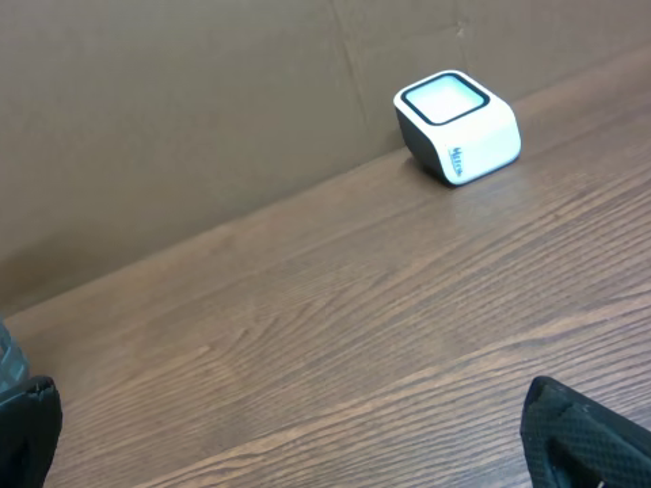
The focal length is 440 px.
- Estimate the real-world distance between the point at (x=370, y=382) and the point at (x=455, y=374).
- Somewhere around 5.6 centimeters.
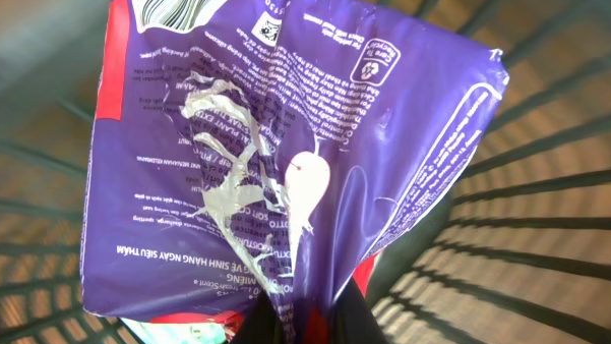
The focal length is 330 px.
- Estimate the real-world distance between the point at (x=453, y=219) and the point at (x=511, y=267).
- Somewhere around 12.8 centimeters.
